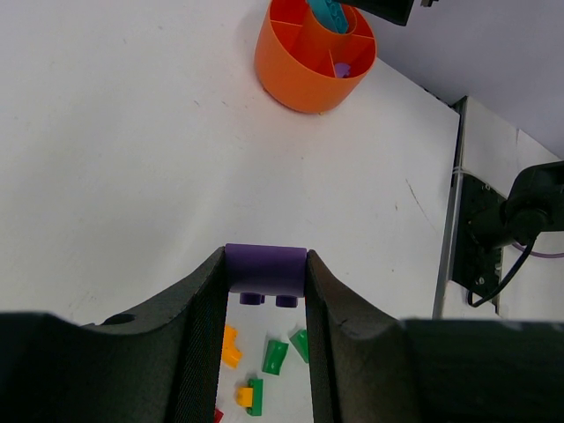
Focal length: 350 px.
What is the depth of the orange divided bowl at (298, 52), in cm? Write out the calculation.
Real size ≈ 15.3 cm
Edge pixels: (255, 49), (371, 65)
Apparent size = √((371 − 255)² + (65 − 49)²) = 117 px
Depth = focal length × real size ÷ apparent size = 350 × 15.3 ÷ 117 = 45.8 cm
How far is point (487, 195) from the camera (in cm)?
57.2
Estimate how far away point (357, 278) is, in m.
0.43
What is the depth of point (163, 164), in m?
0.39
